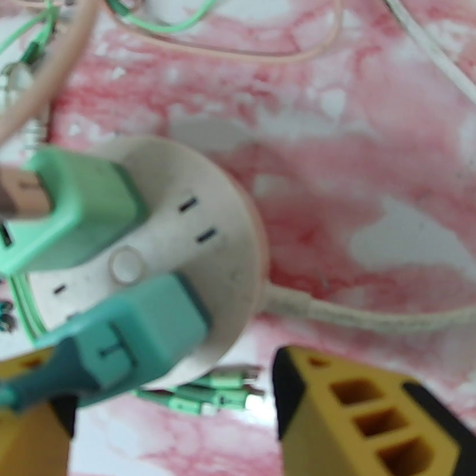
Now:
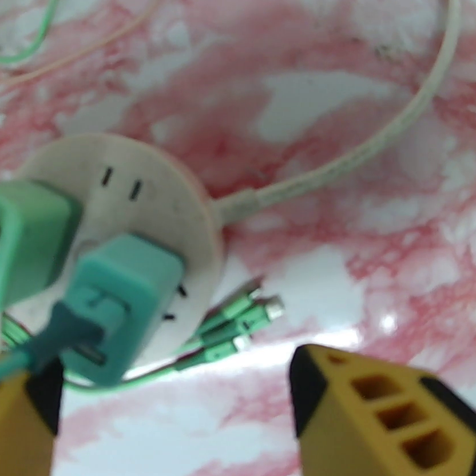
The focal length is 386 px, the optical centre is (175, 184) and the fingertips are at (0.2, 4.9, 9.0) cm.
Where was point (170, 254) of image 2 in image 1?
[200, 317]
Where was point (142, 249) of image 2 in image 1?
[179, 301]
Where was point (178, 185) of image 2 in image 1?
[248, 256]
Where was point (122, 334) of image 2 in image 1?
[117, 387]
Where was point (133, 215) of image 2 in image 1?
[190, 256]
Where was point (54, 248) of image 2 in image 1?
[99, 239]
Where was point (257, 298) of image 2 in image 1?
[248, 385]
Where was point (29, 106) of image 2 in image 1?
[153, 78]
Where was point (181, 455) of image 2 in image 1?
[91, 456]
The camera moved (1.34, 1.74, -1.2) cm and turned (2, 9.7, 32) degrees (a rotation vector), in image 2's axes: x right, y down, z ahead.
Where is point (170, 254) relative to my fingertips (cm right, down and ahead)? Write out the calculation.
Match in image 1: (200, 317)
Lens distortion: small
Corrected for the turn = (200, 317) rotated by (-2, -9.7, -32) degrees = (208, 314)
Parallax in y = 314 - 254 = 60 px
Pixels from centre = 314 - 184 = 130 px
Depth = (focal length * move down - pixels from centre * move ahead) / parallax = (386 * 1.74 - 130 * (-1.2)) / 60 = (671.64 - (-156)) / 60 = 827.64 / 60 = 13.8 cm
Right of the camera = (x - centre x) * depth / focal length = (170 - 175) * 13.8 / 386 = -0.2 cm
Down from the camera = (y - centre y) * depth / focal length = (254 - 184) * 13.8 / 386 = 2.5 cm
Offset = (right, down, depth) - fingertips = (-0.2, 2.5, 13.8) - (0.2, 4.9, 9.0) = (-0.4, -2.4, 4.8) cm
Between the fingers? no
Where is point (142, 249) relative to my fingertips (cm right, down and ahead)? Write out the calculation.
Match in image 1: (179, 301)
Lens distortion: small
Corrected for the turn = (179, 301) rotated by (-2, -9.7, -32) degrees = (182, 313)
Parallax in y = 313 - 249 = 64 px
Pixels from centre = 313 - 184 = 129 px
Depth = (focal length * move down - pixels from centre * move ahead) / parallax = (386 * 1.74 - 129 * (-1.2)) / 64 = (671.64 - (-154.8)) / 64 = 826.44 / 64 = 12.9 cm
Right of the camera = (x - centre x) * depth / focal length = (142 - 175) * 12.9 / 386 = -1.1 cm
Down from the camera = (y - centre y) * depth / focal length = (249 - 184) * 12.9 / 386 = 2.2 cm
Offset = (right, down, depth) - fingertips = (-1.1, 2.2, 12.9) - (0.2, 4.9, 9.0) = (-1.3, -2.7, 3.9) cm
Between the fingers? no
